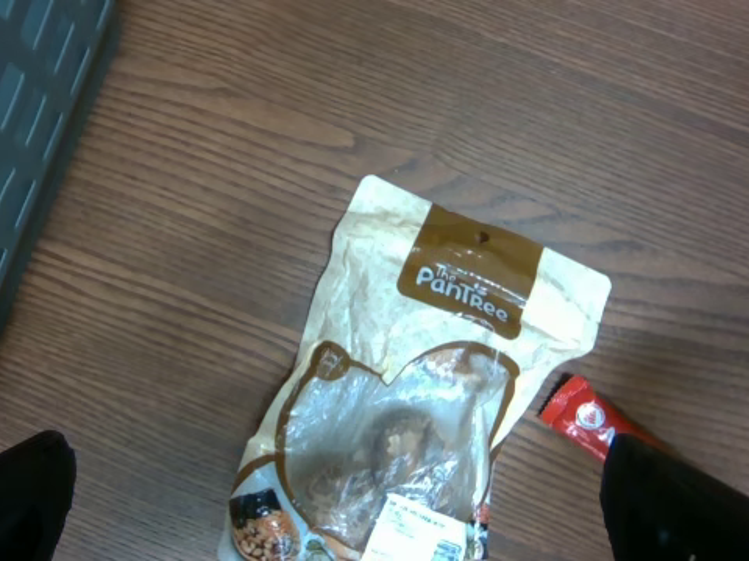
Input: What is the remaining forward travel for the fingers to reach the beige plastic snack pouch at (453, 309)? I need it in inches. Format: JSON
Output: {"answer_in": 6.5}
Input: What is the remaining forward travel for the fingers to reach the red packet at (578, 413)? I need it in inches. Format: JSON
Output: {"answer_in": 6.2}
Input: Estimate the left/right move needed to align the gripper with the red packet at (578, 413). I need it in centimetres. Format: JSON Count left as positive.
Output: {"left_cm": -14.2}
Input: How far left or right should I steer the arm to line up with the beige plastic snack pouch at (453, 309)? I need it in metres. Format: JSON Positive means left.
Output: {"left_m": -0.064}
